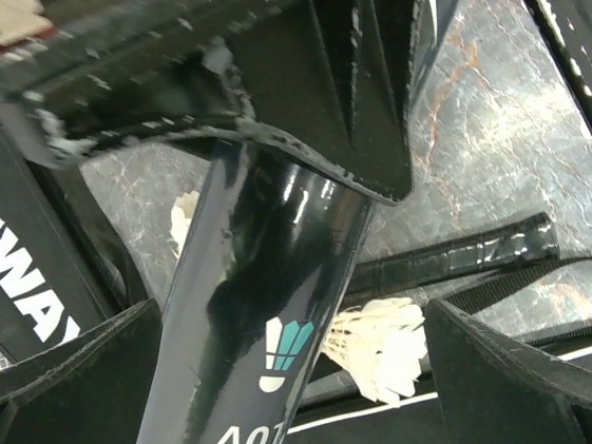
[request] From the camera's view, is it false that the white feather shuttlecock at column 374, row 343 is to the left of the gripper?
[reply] yes
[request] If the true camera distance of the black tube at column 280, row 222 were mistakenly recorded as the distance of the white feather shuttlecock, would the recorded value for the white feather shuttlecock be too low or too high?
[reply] too low
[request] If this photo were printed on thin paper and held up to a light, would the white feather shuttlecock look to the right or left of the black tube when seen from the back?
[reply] left
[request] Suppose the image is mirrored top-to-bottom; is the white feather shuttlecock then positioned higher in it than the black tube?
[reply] yes
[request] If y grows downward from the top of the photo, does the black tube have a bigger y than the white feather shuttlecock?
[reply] no
